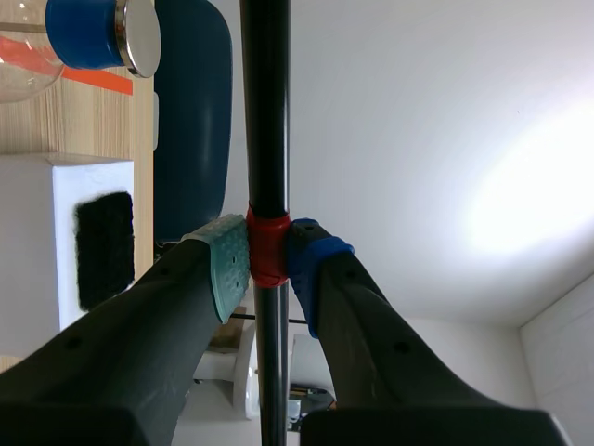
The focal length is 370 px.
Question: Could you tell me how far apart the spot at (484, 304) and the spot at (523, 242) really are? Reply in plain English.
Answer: The distance separating the spot at (484, 304) and the spot at (523, 242) is roughly 0.67 m.

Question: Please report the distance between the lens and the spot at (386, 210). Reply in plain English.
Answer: The depth at the spot at (386, 210) is 1.80 m.

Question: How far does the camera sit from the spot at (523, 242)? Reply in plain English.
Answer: The distance between the lens and the spot at (523, 242) is 1.91 m.

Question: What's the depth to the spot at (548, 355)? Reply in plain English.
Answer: In this image, the depth of the spot at (548, 355) is roughly 2.35 m.

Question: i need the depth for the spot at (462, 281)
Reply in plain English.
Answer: The photo places the spot at (462, 281) at a depth of 2.21 m.

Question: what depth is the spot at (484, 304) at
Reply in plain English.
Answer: The range from the camera to the spot at (484, 304) is 2.41 m.

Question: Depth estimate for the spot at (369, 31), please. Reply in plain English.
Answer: Looking through the camera, the spot at (369, 31) is about 1.18 m away.

